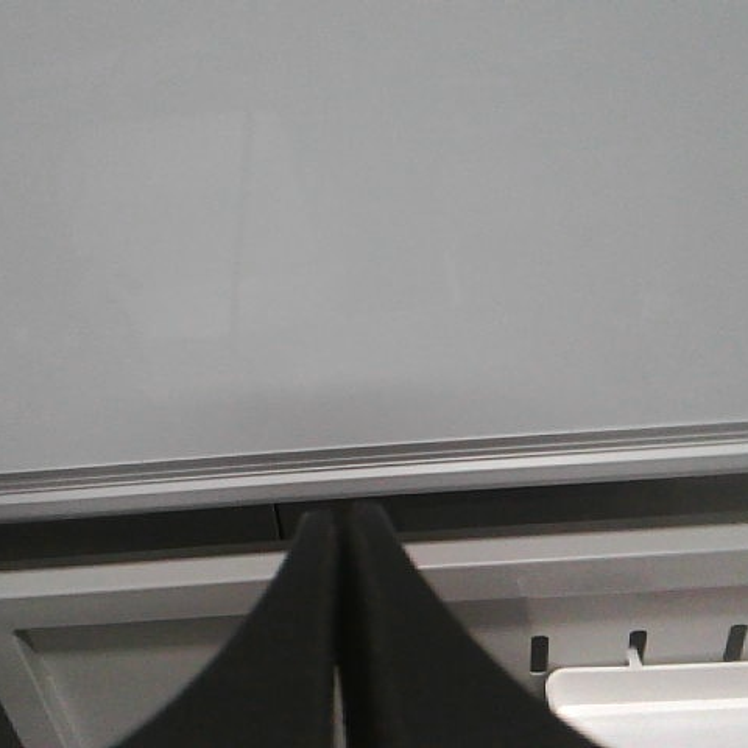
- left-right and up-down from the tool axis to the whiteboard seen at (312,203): Left 1cm, up 3cm.
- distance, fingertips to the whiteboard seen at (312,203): 13cm.
